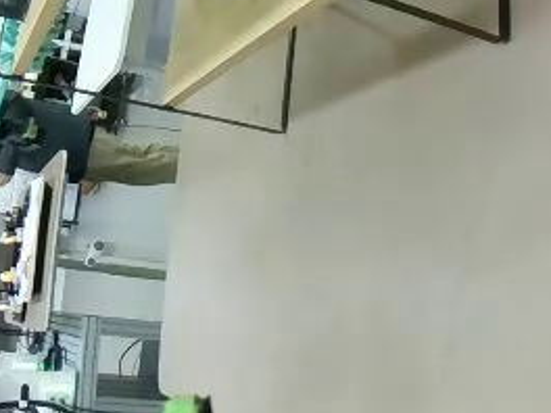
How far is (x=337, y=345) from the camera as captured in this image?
80.5 cm

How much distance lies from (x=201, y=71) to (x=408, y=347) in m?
0.343

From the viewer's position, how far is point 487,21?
63.1 centimetres

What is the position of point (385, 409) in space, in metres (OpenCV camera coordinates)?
(0.103, 0.194, 0.700)

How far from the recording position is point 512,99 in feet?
1.947

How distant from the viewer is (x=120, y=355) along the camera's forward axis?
3.076 metres

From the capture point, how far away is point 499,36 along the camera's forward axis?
61.1 centimetres

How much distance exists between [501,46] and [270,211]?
1.584 feet

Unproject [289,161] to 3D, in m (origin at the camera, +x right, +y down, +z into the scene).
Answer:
(0.017, -0.059, 0.997)

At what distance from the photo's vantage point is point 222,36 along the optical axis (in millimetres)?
727

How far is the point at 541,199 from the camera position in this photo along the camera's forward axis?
54.6 cm

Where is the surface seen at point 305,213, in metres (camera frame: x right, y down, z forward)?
(0.037, 0.009, 0.928)

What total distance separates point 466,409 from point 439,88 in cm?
29.9

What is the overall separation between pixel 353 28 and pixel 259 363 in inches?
17.51

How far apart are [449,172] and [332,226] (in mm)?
218

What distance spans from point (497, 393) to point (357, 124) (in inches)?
14.93

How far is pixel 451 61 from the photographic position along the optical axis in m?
0.685

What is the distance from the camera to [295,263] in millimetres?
932
